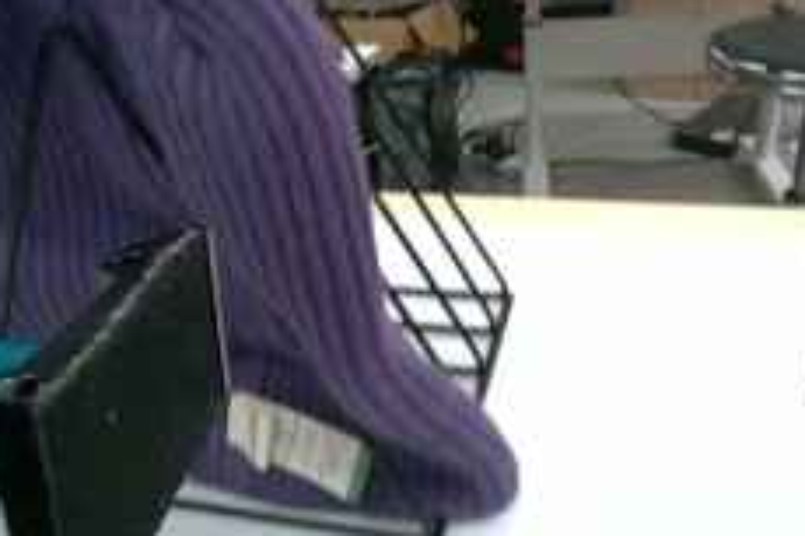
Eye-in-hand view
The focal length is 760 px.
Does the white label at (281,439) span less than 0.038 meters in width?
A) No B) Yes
B) Yes
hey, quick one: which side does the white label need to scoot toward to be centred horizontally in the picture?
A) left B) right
B) right
